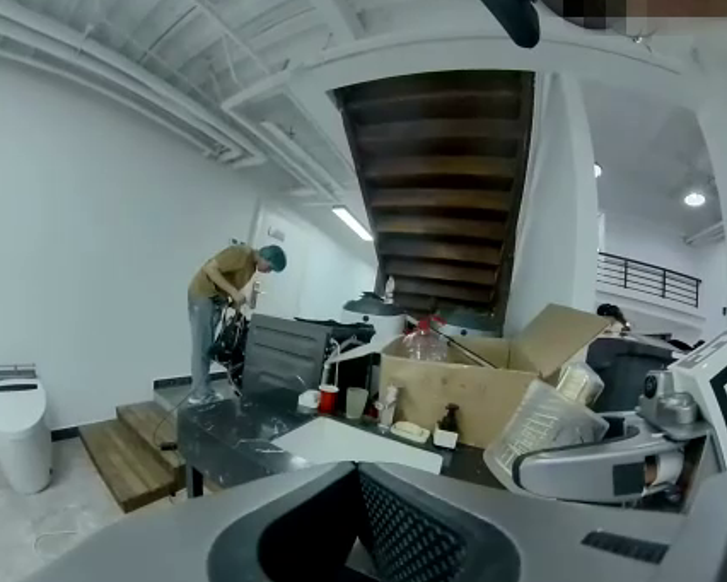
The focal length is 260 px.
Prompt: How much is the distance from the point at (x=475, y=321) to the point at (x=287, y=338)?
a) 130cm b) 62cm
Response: a

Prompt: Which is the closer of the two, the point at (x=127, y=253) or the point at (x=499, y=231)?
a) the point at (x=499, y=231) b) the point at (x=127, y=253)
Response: b

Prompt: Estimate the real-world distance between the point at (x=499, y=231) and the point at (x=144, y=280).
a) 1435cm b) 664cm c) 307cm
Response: c

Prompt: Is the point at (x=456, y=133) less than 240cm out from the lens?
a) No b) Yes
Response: b

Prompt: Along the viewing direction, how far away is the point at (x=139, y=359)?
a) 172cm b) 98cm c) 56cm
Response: a

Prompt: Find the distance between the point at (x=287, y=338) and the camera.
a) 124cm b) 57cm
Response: a

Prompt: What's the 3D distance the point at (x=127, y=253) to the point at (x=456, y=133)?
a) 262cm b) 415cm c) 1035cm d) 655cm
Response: a

